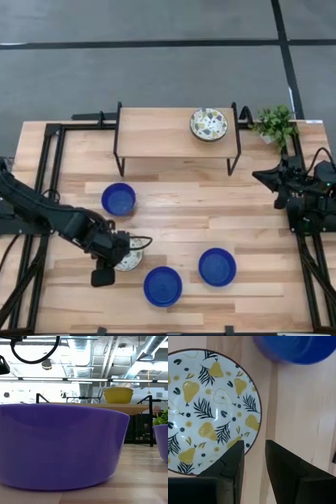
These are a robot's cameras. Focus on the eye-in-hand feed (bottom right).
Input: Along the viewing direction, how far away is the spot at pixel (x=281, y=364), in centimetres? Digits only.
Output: 22.1
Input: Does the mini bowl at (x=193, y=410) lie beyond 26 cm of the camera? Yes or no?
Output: No.
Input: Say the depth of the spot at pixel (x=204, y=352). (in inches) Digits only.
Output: 5.5
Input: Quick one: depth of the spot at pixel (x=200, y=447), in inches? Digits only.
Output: 7.0
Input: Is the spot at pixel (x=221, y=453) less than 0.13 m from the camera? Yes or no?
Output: No.
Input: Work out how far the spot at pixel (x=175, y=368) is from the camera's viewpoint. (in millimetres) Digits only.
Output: 146
